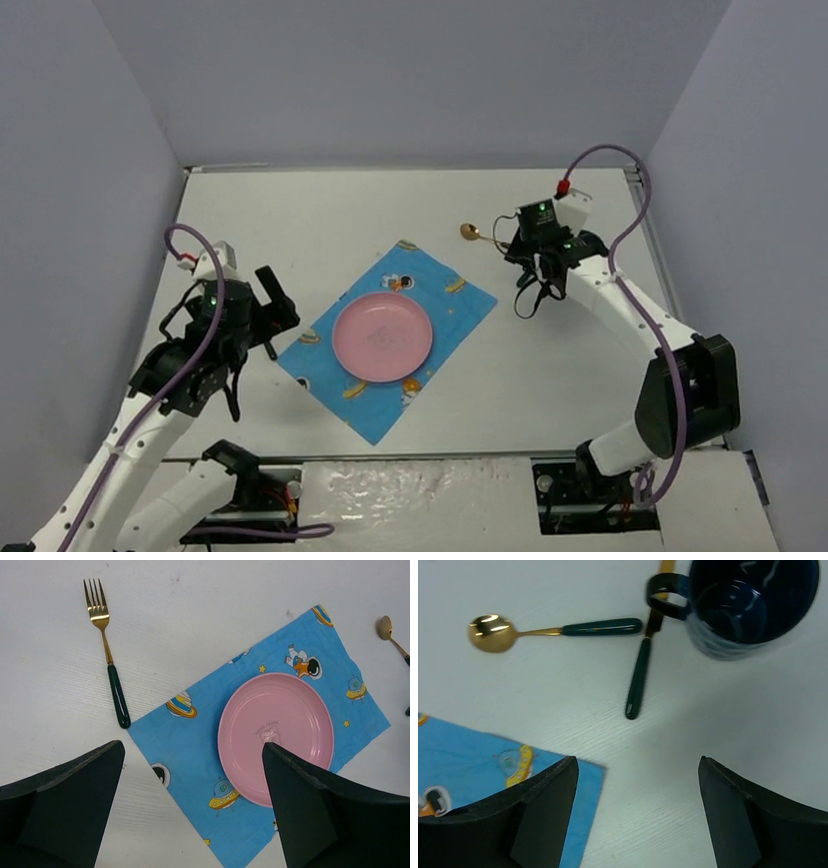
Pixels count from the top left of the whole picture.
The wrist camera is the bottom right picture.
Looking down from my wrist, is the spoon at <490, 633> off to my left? yes
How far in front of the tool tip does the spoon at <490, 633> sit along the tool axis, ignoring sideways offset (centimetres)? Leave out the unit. 19.5
